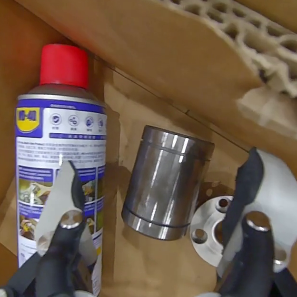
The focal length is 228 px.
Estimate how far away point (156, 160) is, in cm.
14.3
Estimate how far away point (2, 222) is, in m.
0.244
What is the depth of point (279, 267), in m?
0.074
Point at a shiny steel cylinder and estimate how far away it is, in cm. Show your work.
Location: (166, 182)
Opposite edges: (151, 237), (180, 134)
Size in pixels = sqrt((180 - 151)**2 + (237 - 134)**2) = 107 px
True size ~ 6.8 cm
Depth = focal length * true size / size in pixels = 228 * 6.8 / 107 = 14.5 cm
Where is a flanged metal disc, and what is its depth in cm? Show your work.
Location: (206, 229)
Opposite edges: (202, 259), (214, 197)
Size in pixels = sqrt((214 - 202)**2 + (259 - 197)**2) = 63 px
True size ~ 4.7 cm
Depth = focal length * true size / size in pixels = 228 * 4.7 / 63 = 17.0 cm
